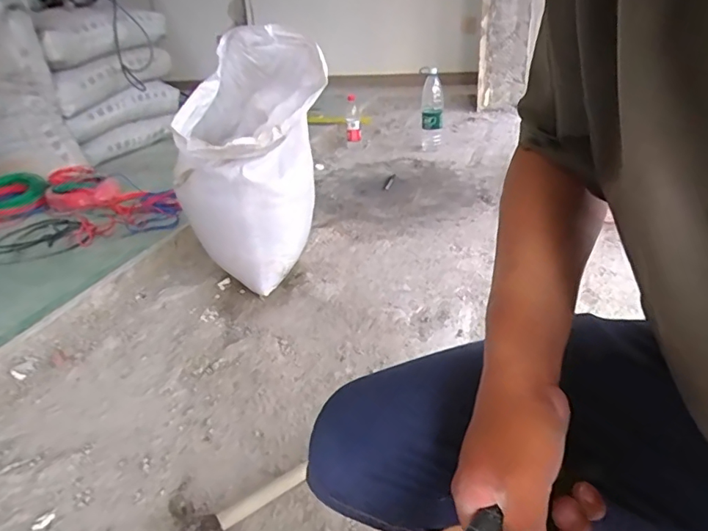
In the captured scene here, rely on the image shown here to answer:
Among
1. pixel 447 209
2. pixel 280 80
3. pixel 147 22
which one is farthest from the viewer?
pixel 147 22

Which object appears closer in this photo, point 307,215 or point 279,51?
point 279,51

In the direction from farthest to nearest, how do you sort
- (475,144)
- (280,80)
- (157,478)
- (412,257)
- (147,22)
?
1. (475,144)
2. (147,22)
3. (412,257)
4. (280,80)
5. (157,478)

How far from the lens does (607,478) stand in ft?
1.141

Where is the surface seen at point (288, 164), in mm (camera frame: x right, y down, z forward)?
(-143, -222, 1079)

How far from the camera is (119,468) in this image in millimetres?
707

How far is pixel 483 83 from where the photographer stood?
8.005ft

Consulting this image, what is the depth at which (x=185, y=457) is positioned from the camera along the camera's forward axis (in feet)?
2.338

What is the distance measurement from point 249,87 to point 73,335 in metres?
0.629

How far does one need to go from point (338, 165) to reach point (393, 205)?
1.705 feet

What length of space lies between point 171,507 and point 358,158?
64.63 inches

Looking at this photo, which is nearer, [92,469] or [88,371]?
[92,469]

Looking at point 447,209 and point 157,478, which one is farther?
point 447,209

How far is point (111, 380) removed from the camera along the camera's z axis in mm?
900

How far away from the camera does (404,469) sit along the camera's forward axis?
0.385m

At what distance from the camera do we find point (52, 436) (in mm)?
766

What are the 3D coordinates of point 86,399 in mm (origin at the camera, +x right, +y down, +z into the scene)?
(-467, 234, 858)

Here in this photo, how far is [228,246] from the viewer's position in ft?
3.585

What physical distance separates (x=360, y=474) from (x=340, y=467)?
0.79 inches

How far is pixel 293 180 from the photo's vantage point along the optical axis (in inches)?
43.31

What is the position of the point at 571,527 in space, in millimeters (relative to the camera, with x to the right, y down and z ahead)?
(134, 161, 302)

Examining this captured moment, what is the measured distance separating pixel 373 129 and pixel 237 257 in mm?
1339

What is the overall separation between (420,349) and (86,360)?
0.635 meters
